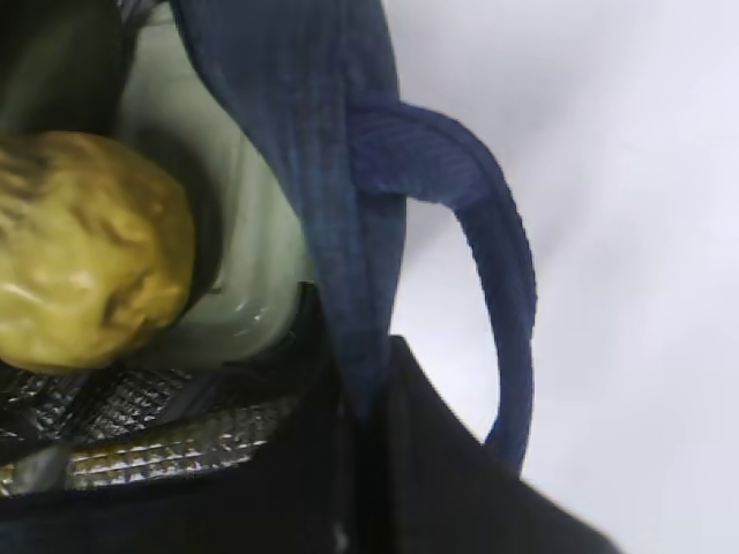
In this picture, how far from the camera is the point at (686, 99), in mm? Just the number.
290
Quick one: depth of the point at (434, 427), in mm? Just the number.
83
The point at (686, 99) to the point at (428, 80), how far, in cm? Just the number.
13.1
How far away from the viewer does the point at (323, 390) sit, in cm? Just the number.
9.3
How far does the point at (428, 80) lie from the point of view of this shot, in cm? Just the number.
29.2
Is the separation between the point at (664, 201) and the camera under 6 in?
Nope
